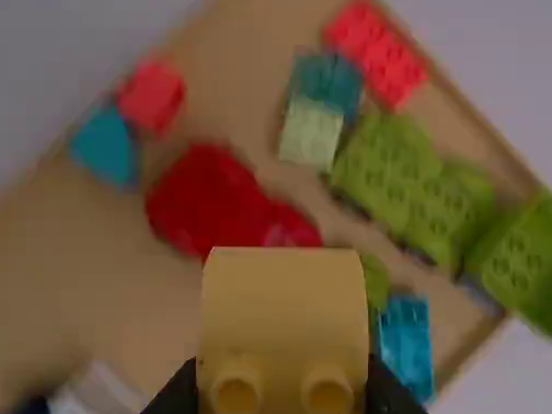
- far object the yellow block near column 283, row 324 vs the spot at column 141, row 53: the spot at column 141, row 53
- measured depth of the spot at column 138, row 112: 22.6 cm
- point-to-point distance the yellow block near column 283, row 324–the spot at column 542, row 150: 27.8 cm
